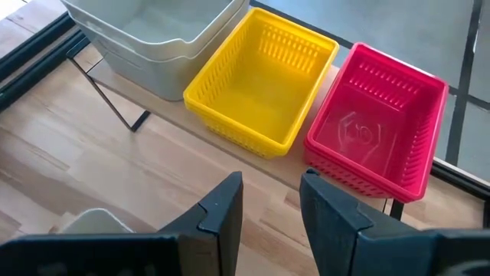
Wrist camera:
gripper-frame offset to the yellow basket at pixel (253, 89) (cm; count right and up and forward as positive): (-1, 0, 23)
the red basket at pixel (371, 139) left-right relation to gripper: right
